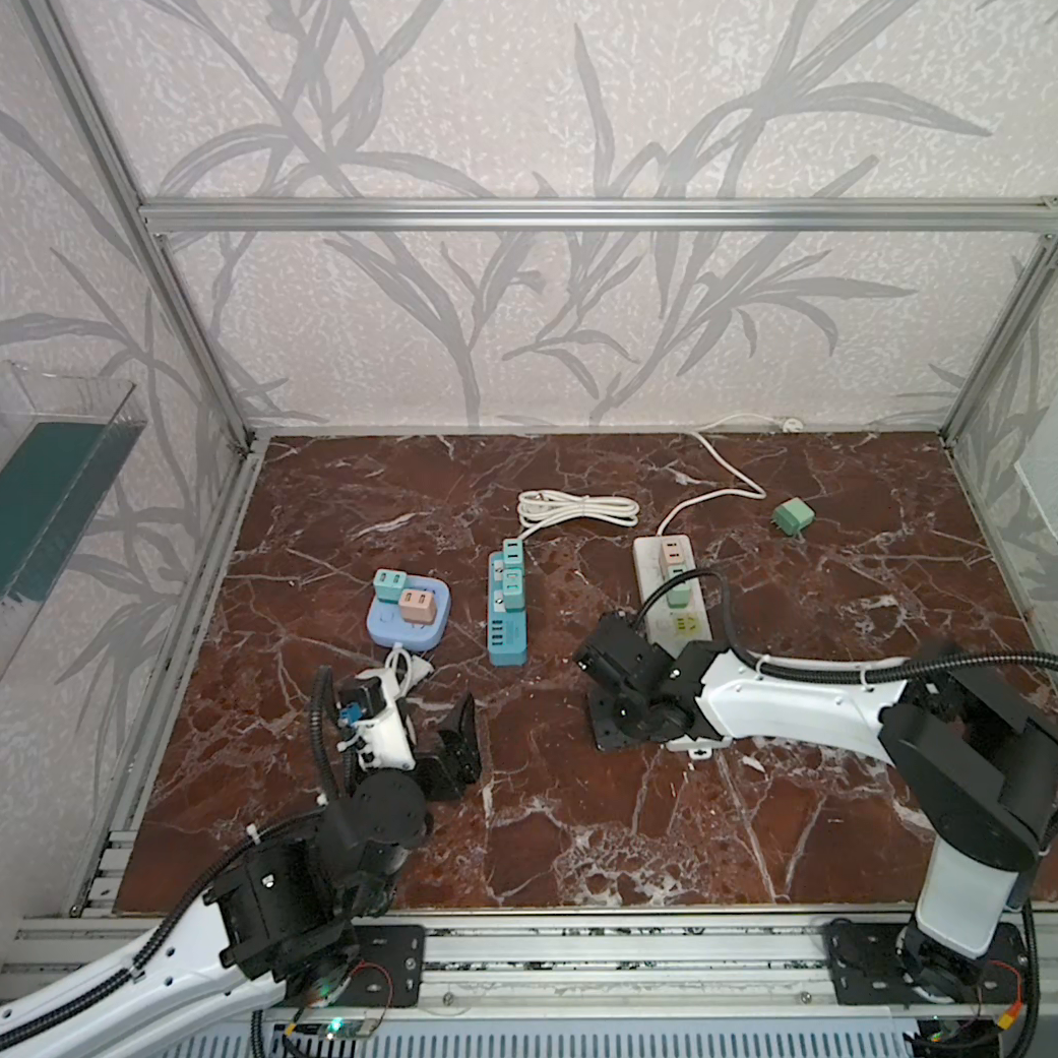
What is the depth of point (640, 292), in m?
1.095
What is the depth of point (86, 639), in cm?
90.1
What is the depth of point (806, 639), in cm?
100.6
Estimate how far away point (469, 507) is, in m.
1.152
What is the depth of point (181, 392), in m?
1.128
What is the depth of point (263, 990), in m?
0.619
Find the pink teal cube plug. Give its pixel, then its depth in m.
(675, 550), 1.003 m
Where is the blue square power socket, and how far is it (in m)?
(385, 626), 0.988 m
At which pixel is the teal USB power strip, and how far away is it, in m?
(506, 570), 0.986 m
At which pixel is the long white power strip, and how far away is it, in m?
(671, 602), 0.997 m
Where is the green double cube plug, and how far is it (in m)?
(793, 515), 1.107 m
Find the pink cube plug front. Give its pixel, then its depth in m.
(417, 605), 0.948 m
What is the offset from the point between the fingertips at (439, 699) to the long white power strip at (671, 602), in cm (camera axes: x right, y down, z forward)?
27.3, -7.3, 21.3
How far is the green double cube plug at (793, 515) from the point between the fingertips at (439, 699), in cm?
59.8
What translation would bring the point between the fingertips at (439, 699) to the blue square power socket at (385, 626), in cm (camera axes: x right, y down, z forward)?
-10.6, -4.2, 20.4
